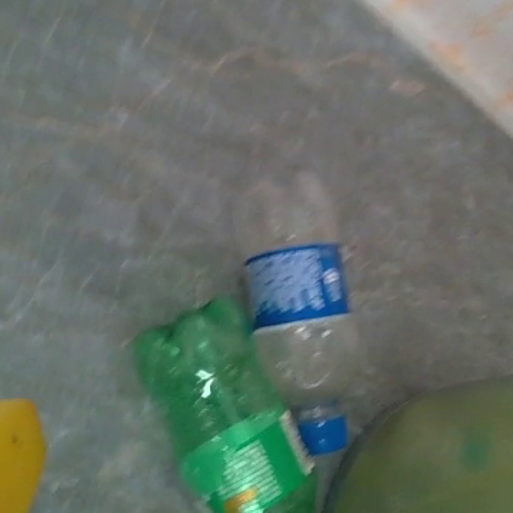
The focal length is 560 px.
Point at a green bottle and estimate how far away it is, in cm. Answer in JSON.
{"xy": [245, 462], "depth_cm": 26.0}
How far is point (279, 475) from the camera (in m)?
0.264
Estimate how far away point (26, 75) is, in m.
0.331
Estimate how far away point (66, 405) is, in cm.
28.6
